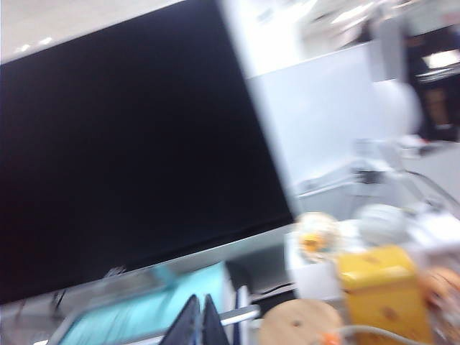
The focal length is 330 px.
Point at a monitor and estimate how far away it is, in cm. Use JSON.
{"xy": [136, 151], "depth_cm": 41.5}
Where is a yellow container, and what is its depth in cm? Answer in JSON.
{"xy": [381, 287], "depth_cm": 36.7}
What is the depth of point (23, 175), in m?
0.418
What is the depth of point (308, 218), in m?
0.466
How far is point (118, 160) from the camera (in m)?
0.418
